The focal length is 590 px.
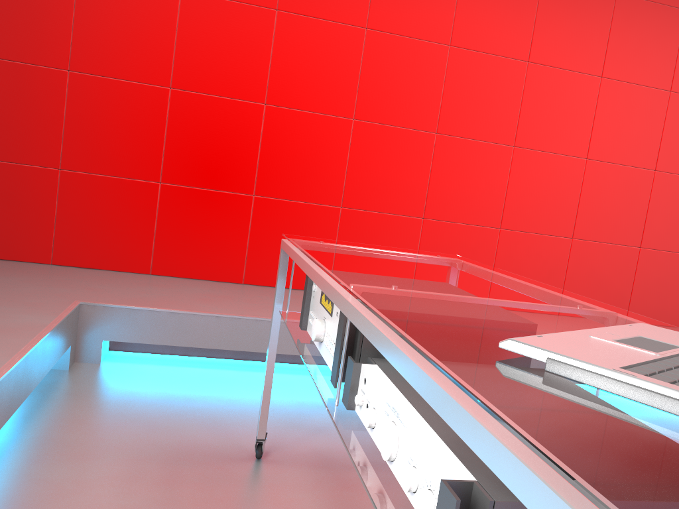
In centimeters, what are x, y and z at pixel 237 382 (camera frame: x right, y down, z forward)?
(-42, 53, 243)

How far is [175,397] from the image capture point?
2178 millimetres

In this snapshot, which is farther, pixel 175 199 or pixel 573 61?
pixel 573 61

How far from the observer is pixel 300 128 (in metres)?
3.26

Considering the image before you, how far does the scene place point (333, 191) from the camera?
334 cm

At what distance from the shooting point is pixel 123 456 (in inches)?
66.4

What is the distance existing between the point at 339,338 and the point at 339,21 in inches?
103

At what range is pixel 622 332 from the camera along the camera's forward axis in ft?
2.32

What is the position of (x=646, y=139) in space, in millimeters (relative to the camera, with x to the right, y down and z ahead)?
(1942, -727, 3715)

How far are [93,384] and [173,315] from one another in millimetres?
416

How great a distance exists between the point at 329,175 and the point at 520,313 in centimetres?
253

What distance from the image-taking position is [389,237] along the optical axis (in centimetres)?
345

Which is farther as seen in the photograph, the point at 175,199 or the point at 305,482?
the point at 175,199

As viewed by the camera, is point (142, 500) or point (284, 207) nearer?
point (142, 500)

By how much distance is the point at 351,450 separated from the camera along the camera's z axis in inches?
32.0

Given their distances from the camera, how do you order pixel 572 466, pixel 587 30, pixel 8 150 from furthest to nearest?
pixel 587 30
pixel 8 150
pixel 572 466

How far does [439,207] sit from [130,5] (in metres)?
1.99

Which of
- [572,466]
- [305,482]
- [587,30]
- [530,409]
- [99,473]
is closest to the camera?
[572,466]

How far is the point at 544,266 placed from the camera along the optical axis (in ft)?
12.1

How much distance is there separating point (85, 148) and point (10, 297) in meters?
1.04

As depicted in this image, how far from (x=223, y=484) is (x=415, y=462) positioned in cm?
110

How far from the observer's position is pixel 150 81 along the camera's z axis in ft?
10.1

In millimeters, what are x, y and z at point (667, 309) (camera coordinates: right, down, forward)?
(2182, 368, 3914)
